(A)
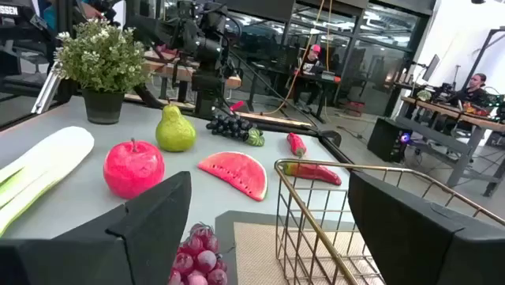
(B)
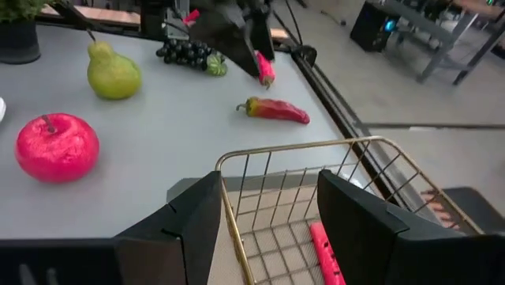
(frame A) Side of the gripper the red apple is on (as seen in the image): left
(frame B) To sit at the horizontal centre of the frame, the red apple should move right.
